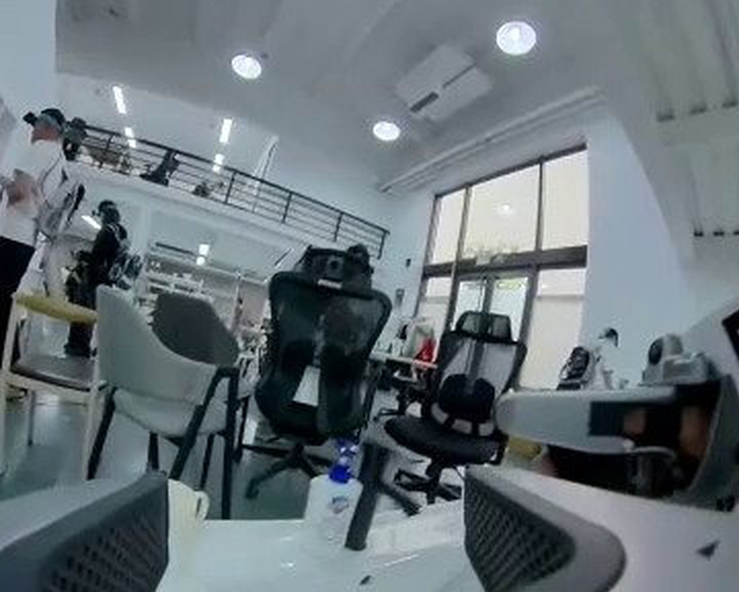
[request] what is distance of the point at [479, 196] to the camera
(in meters) Round it.
[reply] I'd say 5.8 m.
[request] what is distance of the bottle located at [331, 488] to the camera
(in meters) Round it.
[reply] I'd say 0.4 m.
[request] what is distance of the point at [278, 352] to the camera
(in meters) Round it.
[reply] I'd say 1.3 m.
[request] what is distance of the point at [526, 200] to the camera
(in meters) Round it.
[reply] I'd say 4.9 m.
